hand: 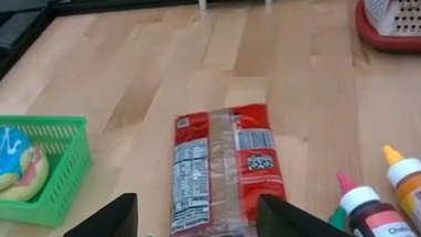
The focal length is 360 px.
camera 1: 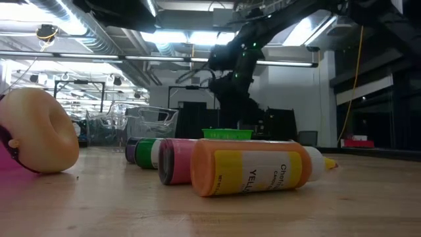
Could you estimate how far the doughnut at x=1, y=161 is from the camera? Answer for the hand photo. Roughly 12.8 inches
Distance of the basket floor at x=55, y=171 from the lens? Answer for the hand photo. Roughly 12.4 inches
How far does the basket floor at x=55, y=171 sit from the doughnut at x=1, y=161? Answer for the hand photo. Roughly 2.5 inches
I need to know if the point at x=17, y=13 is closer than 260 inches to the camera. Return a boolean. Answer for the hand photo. True
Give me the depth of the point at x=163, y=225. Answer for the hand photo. Roughly 12.7 inches
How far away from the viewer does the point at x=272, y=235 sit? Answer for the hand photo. Roughly 3.7 inches
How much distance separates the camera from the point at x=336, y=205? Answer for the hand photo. Roughly 12.5 inches
